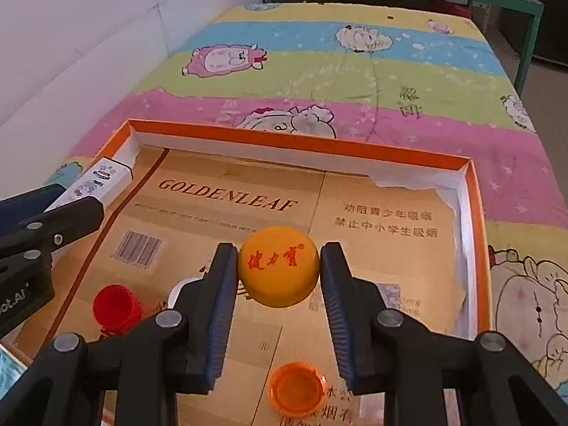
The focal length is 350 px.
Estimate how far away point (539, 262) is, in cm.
19.4
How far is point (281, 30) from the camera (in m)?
0.533
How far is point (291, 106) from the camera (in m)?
0.357
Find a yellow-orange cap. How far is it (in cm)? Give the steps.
Location: (279, 259)
Edges: (278, 225), (278, 307)
Size in pixels = 307 - 225 = 82 px
Actual size: about 3.0 cm
Depth = focal length * actual size / size in pixels = 350 * 3.0 / 82 = 12.8 cm
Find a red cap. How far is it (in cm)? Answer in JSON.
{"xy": [117, 310], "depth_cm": 19.0}
